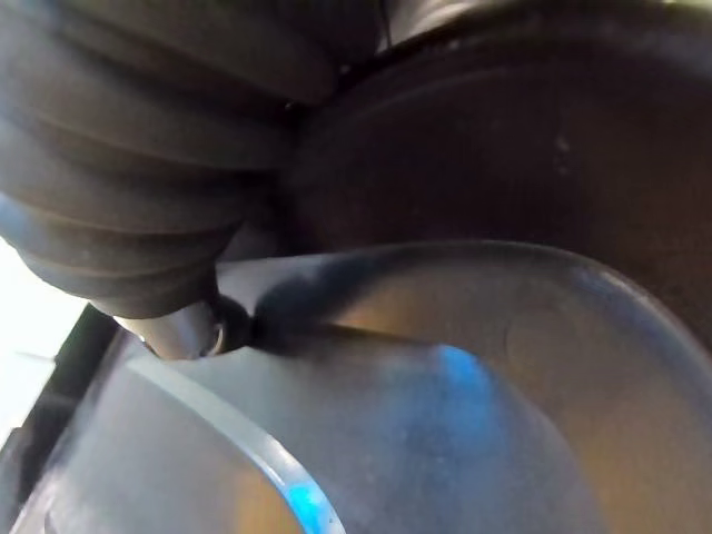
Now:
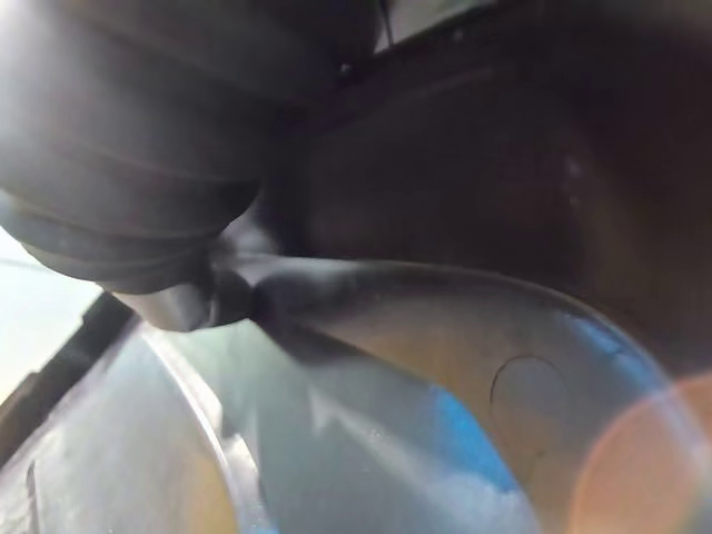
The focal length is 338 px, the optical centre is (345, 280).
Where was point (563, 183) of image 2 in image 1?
moved
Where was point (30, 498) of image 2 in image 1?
out of view
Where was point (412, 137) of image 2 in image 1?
moved
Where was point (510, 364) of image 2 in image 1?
moved
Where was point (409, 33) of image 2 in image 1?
moved
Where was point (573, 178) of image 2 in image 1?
moved
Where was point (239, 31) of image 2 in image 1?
on the gripper
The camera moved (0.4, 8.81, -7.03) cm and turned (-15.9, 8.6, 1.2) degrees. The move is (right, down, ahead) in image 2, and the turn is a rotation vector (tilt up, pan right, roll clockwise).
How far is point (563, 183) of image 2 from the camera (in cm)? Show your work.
Match in image 1: it moved, so can't triangulate
Depth by eye ≈ 6.4 cm
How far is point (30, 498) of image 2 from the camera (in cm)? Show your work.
Match in image 1: out of view, so can't triangulate
Depth by eye ≈ 11.3 cm
